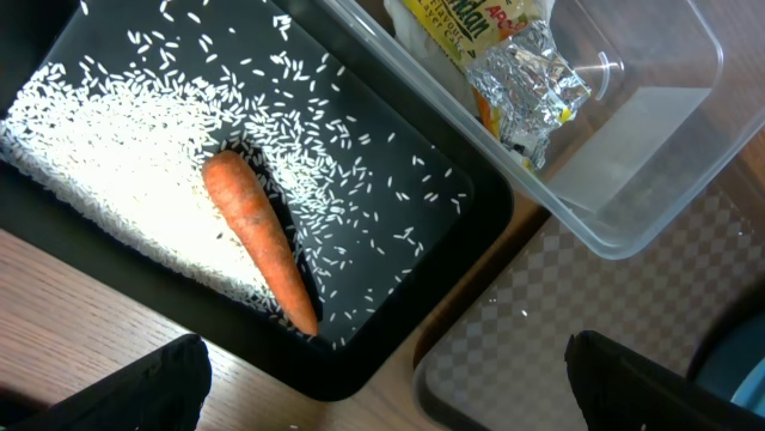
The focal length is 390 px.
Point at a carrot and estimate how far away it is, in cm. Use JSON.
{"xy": [232, 184], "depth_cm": 21.9}
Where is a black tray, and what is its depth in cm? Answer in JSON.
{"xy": [328, 372], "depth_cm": 27.7}
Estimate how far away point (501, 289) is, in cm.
29.6
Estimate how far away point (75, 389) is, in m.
0.270
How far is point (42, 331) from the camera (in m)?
0.254
